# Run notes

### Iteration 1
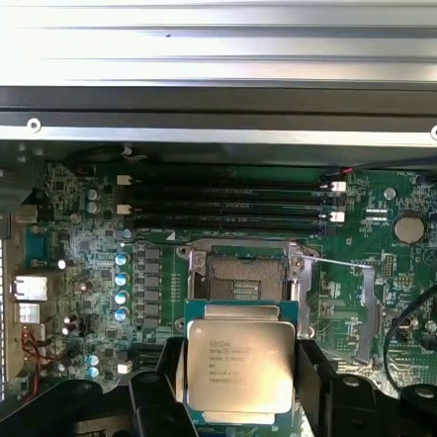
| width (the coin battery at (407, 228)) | 0.023 m |

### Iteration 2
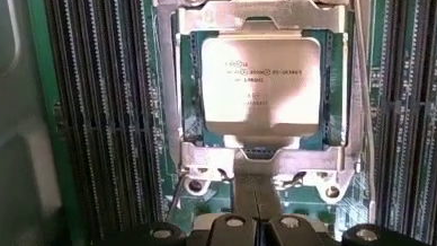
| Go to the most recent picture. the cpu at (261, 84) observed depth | 0.160 m |
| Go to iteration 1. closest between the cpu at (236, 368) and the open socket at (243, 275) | the cpu |
